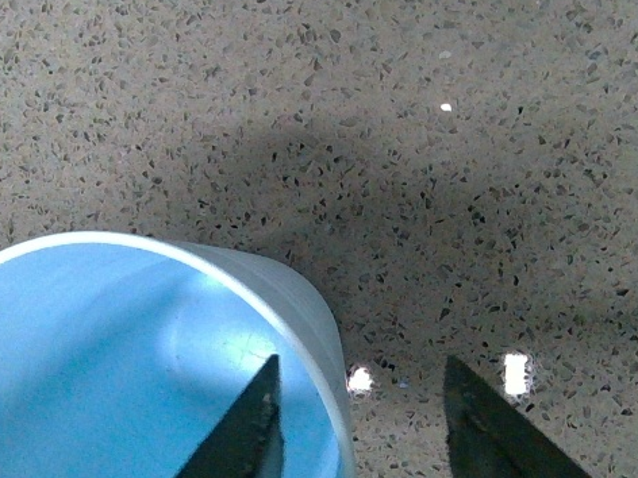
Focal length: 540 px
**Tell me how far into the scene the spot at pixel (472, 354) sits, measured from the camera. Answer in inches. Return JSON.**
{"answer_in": 5.8}

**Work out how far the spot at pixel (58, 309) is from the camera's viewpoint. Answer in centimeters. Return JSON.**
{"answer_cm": 11.1}

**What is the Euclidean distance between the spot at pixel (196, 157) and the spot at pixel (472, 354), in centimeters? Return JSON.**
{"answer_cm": 9.6}

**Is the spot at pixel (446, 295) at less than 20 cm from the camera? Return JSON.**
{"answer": true}

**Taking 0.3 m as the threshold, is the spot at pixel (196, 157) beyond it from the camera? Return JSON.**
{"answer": false}

